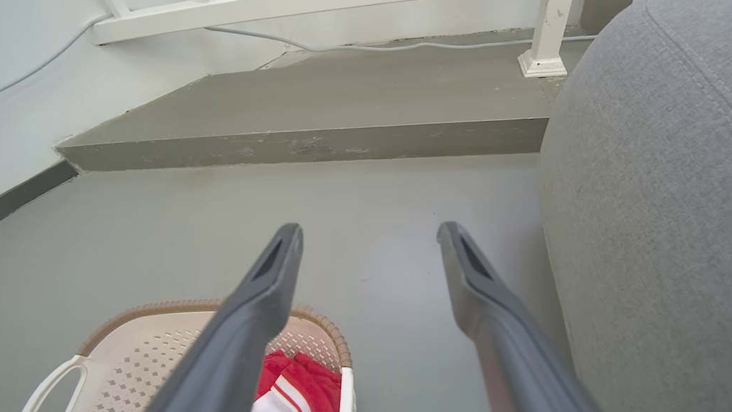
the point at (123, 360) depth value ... 0.36 metres
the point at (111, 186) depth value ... 0.73 metres
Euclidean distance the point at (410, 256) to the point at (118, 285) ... 0.48 metres
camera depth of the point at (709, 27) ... 0.21 metres
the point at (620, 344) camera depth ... 0.22 metres
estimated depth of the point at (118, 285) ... 0.55 metres
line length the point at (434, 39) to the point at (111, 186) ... 0.79 metres
